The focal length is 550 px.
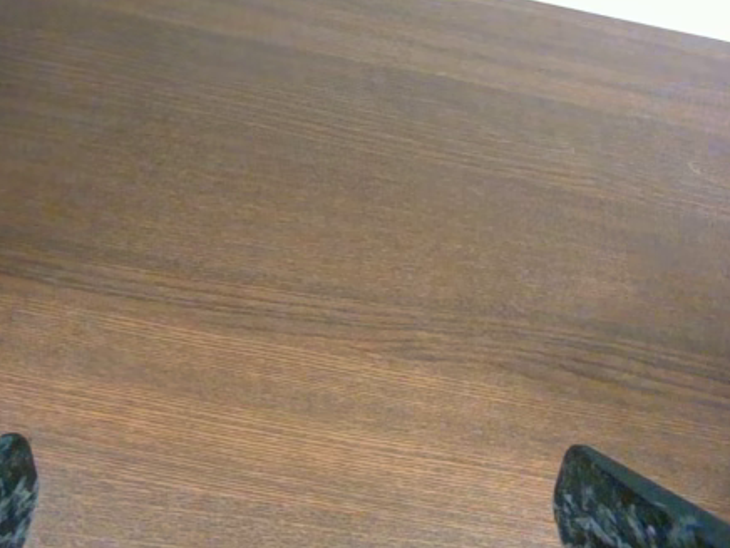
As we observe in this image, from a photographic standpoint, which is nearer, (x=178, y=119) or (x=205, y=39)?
(x=178, y=119)

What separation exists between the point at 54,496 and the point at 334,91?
36.6 centimetres

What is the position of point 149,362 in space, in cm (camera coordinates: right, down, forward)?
(-13.3, 5.5, 32.3)

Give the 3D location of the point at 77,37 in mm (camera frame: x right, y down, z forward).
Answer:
(-244, -202, 438)

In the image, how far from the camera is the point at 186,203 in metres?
0.38

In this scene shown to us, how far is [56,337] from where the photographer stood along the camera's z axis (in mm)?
316

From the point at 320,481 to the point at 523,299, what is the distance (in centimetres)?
19.6

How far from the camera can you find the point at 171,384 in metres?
0.32

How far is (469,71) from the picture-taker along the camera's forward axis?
1.699 ft

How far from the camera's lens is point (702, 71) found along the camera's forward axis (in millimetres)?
593

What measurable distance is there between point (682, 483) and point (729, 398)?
0.08 metres

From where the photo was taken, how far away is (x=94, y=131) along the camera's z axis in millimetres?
396

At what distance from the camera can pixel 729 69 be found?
604 mm

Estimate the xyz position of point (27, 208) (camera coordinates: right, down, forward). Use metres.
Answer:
(-0.234, -0.045, 0.353)

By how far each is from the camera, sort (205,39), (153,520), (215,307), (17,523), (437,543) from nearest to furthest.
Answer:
(17,523), (153,520), (437,543), (215,307), (205,39)

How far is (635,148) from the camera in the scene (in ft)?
1.68

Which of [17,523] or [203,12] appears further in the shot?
[203,12]

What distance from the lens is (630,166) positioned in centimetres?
50.0

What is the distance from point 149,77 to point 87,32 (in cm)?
7.5

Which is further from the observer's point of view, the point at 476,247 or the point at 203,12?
the point at 203,12

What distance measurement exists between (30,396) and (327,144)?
278mm

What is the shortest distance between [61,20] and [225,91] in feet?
0.53

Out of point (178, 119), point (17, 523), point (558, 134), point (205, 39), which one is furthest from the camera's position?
point (558, 134)
